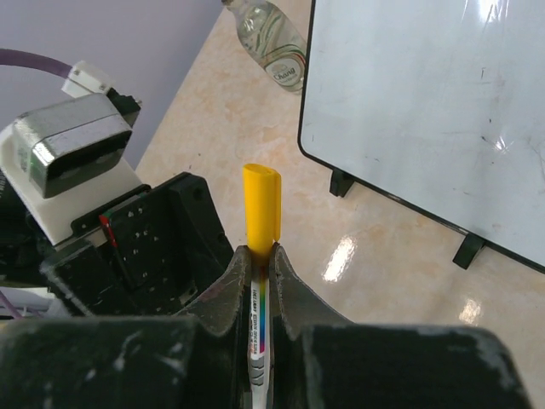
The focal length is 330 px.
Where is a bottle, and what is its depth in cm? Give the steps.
Pixel: (269, 37)
Edges: (250, 55), (290, 21)
Span in the image = sqrt((290 - 250)^2 + (55 - 21)^2) = 52 px
Physical span ≈ 6.4 cm
Distance = focal length * physical span / span in the image = 330 * 6.4 / 52 = 40.6 cm
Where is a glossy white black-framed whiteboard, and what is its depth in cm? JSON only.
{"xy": [424, 95], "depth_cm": 28.0}
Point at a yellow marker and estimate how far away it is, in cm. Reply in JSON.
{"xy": [261, 181], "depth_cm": 12.7}
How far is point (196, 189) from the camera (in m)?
0.199
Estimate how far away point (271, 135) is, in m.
0.501
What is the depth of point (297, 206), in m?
0.429
